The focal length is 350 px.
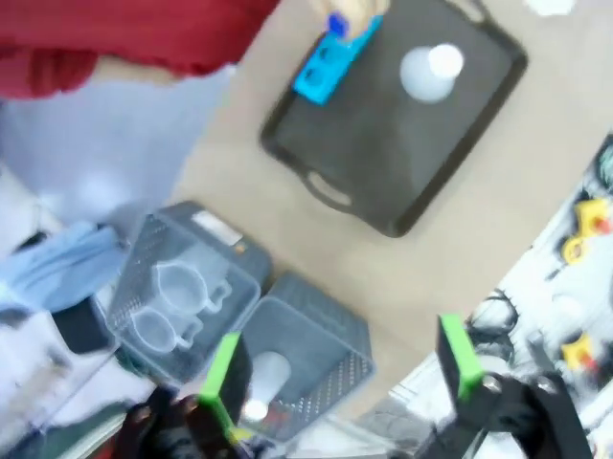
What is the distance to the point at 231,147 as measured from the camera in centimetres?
57.5

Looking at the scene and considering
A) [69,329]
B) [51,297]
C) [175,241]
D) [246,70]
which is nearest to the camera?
[246,70]

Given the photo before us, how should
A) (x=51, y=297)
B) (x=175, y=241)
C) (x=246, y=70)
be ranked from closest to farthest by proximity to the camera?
(x=246, y=70) < (x=175, y=241) < (x=51, y=297)

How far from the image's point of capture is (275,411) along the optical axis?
2.267 ft

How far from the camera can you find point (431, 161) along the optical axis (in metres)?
0.528

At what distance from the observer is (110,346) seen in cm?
146.4

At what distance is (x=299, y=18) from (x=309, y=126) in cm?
18.4

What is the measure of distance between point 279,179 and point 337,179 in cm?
9.9

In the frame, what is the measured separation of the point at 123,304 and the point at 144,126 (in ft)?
3.987

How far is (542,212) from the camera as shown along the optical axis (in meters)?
0.525

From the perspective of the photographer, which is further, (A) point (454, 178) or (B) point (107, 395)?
(B) point (107, 395)

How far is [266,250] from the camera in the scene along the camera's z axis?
62.8cm

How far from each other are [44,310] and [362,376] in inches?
55.28

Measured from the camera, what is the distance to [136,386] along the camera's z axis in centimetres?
206.5

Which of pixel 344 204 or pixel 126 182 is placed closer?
pixel 344 204

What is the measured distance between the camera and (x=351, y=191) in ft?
1.856

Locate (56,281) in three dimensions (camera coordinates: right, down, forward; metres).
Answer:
(-1.083, 0.200, 1.210)

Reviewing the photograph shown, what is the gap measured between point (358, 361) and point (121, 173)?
1.603 metres

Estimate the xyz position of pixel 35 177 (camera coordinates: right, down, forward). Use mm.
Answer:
(-1779, -377, 1746)

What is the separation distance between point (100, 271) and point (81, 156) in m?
0.691

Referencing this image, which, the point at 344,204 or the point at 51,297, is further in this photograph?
the point at 51,297

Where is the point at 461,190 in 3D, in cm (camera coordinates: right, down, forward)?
(25.4, -7.4, 54.0)

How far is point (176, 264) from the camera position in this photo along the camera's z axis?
0.527 m
